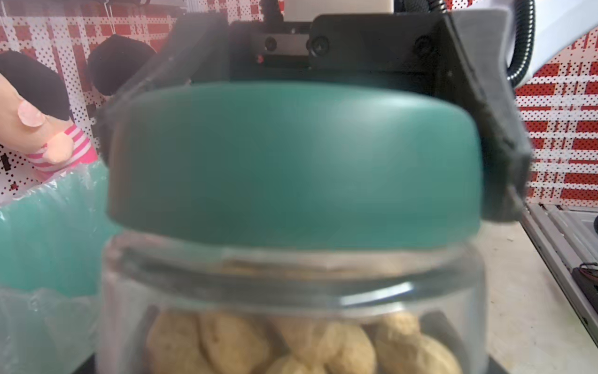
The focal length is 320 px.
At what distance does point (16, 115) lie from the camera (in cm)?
33.4

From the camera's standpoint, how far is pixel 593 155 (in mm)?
634

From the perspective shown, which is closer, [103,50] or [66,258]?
[66,258]

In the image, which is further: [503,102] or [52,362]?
[52,362]

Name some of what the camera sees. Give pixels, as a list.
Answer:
- green-lidded jar (270, 286)

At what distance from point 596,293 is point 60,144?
2.424ft

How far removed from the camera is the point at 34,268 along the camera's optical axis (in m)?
0.255

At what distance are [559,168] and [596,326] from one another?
0.332 metres

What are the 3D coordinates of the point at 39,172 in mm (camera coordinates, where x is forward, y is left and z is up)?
(404, 344, 19)

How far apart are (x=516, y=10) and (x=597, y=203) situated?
67.4 centimetres

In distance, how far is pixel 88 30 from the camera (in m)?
0.510

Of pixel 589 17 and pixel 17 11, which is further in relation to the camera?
pixel 17 11

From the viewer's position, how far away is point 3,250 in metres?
0.232

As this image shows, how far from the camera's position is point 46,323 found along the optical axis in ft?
0.488

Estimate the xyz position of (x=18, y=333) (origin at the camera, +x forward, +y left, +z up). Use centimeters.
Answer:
(15.1, 13.5, -6.5)

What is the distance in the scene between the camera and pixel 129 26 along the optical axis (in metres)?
0.587

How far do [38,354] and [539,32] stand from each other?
0.341 m

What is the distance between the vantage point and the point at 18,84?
0.335 meters
